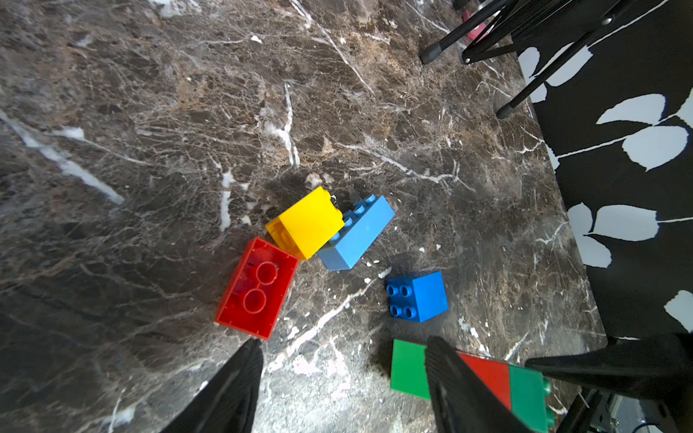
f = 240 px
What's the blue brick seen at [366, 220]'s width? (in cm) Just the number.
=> 2.5
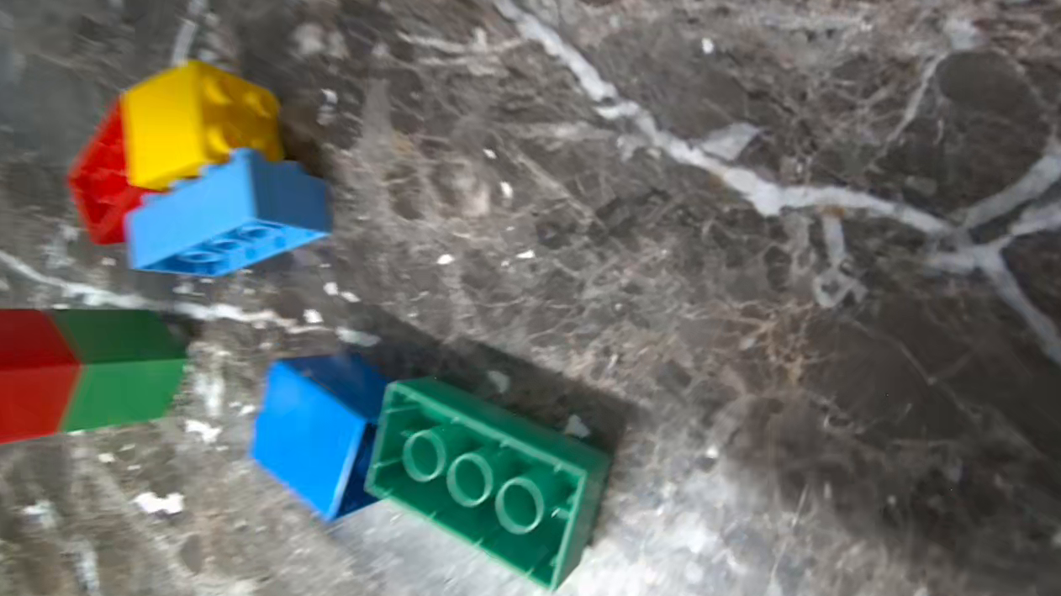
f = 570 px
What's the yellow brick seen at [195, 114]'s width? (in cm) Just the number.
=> 3.2
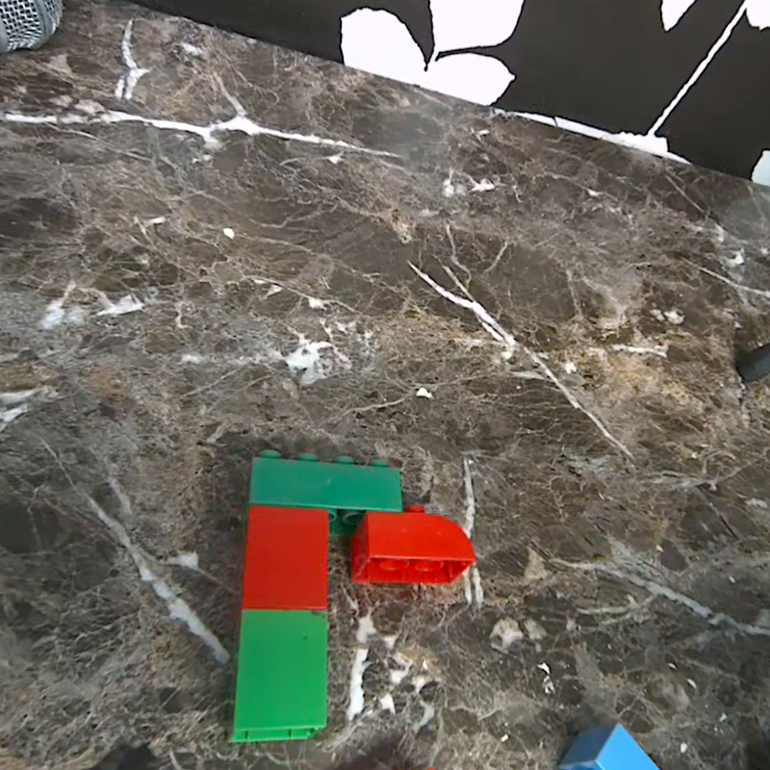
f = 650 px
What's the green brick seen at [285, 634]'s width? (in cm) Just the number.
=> 3.1
